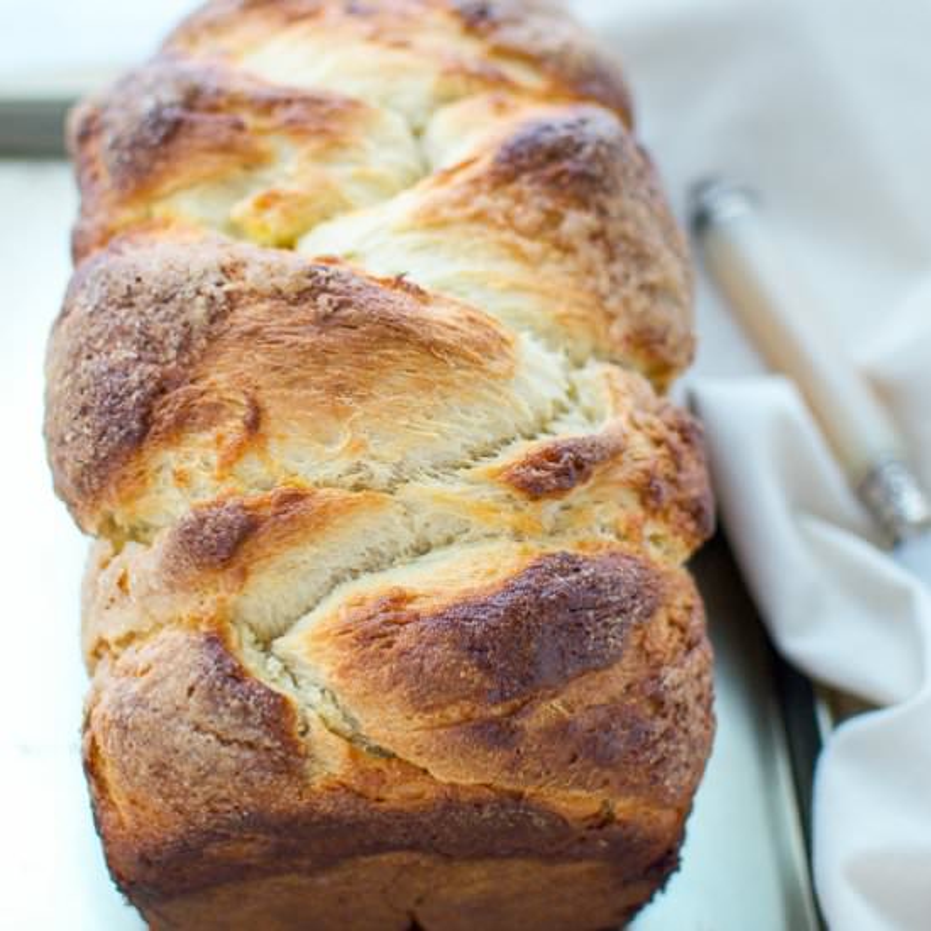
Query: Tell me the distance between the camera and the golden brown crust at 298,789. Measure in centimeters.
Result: Approximately 45.4 cm.
